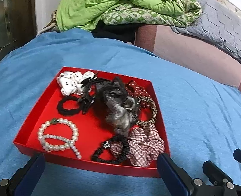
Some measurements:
Question: distance from the grey scrunchie at (x=119, y=109) to the blue cloth at (x=199, y=122) (cm)?
Answer: 24.8 centimeters

Question: Does the white dotted scrunchie at (x=70, y=83) fall at a range of less than 60 centimeters from the camera? (yes/no)
Answer: Yes

Question: the depth at the red tray at (x=50, y=109) (cm)?
Answer: 23.6 centimeters

Question: The pink blanket at (x=188, y=53) vs point (x=47, y=91): is the first one farther from the camera? (yes/no)
Answer: Yes

Question: The blue cloth at (x=199, y=122) is how far from the camera (cm)?
Answer: 30.7 centimeters

Question: How far away does the grey scrunchie at (x=119, y=109) sit from the point where this was shot (cm)?
Answer: 19.3 centimeters

